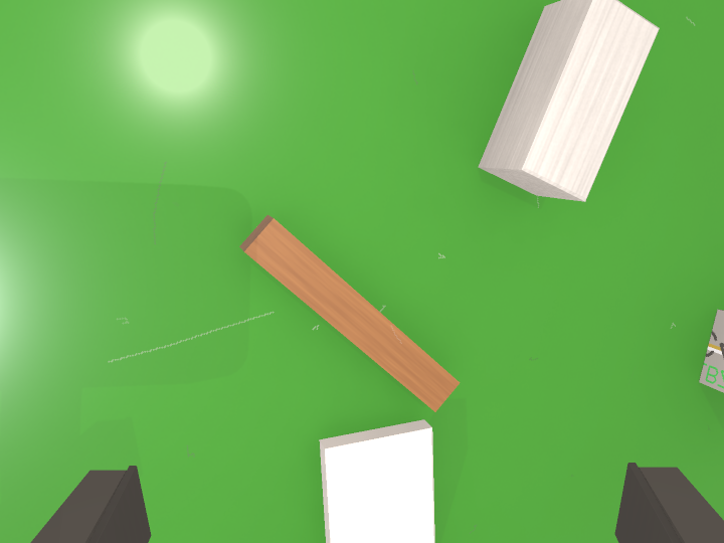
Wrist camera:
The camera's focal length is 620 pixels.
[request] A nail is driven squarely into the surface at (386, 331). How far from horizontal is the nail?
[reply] ~90°
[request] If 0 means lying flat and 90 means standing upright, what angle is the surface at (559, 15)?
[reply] ~90°
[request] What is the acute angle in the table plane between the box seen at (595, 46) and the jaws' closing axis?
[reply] ~66°
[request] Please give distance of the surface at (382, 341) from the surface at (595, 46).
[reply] ~99 mm
